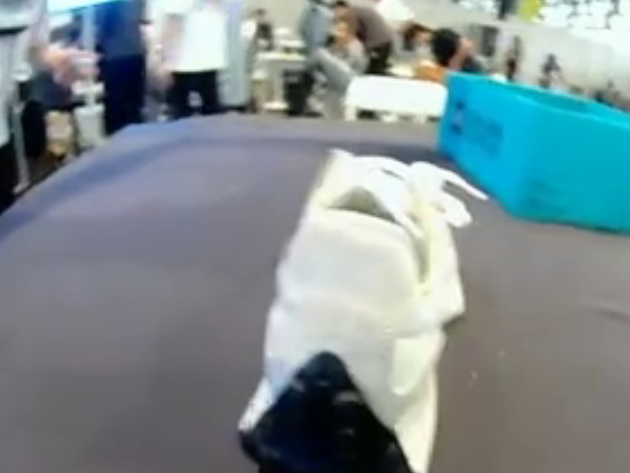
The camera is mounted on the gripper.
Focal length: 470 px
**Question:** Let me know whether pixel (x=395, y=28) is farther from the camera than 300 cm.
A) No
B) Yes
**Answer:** B) Yes

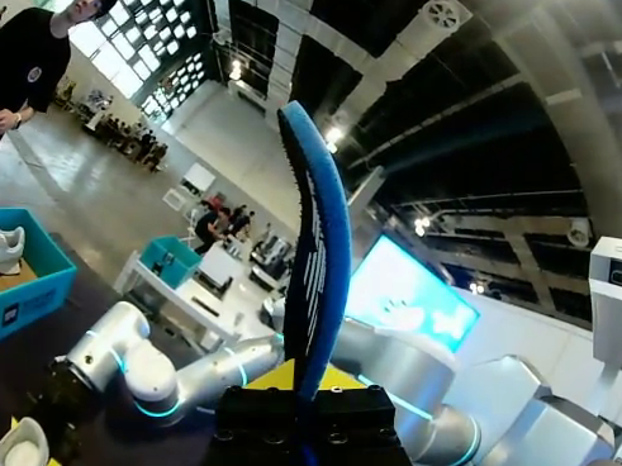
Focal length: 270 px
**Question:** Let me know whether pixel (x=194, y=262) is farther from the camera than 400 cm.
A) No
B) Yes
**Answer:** A) No

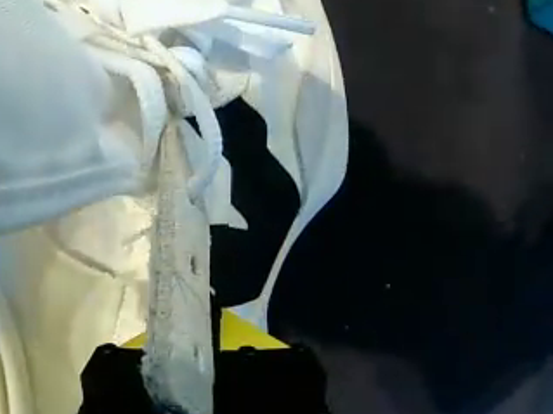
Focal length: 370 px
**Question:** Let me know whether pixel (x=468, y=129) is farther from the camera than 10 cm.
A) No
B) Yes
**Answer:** B) Yes

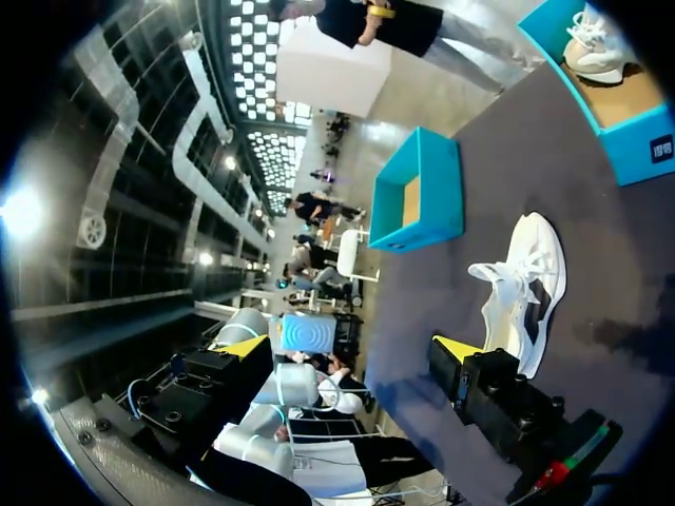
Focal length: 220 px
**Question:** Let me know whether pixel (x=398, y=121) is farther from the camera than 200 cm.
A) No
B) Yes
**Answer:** B) Yes

